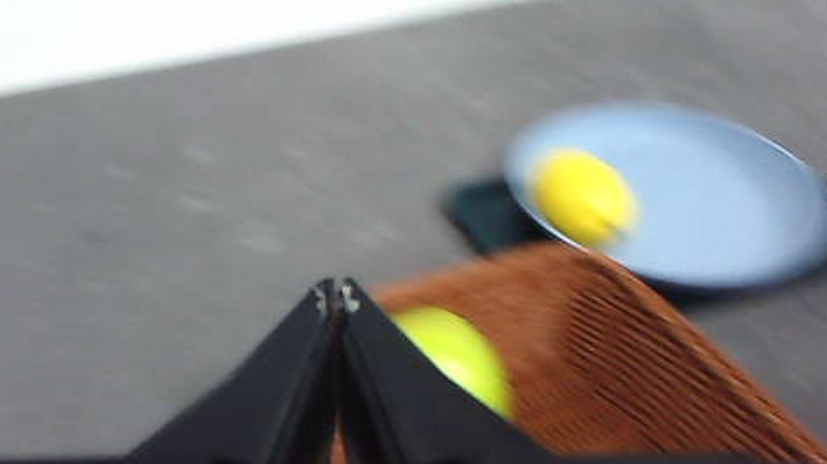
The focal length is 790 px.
Operator: Judging by the image, how wide do you think the lemon at (585,197) is?
Robot: 2.8in
Operator: Say the depth of the basket.
Robot: 16.7in
Operator: I need the actual distance from the lemon at (585,197) to the basket at (615,375), not the on-screen one.
Robot: 5.0in
Operator: depth from camera for the lemon at (585,197)
Robot: 20.2in
